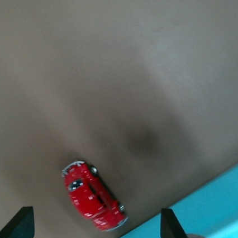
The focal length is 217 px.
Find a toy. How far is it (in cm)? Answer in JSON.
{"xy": [92, 195], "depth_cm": 27.8}
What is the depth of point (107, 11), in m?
0.251
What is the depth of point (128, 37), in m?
0.255
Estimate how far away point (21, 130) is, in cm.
31.0
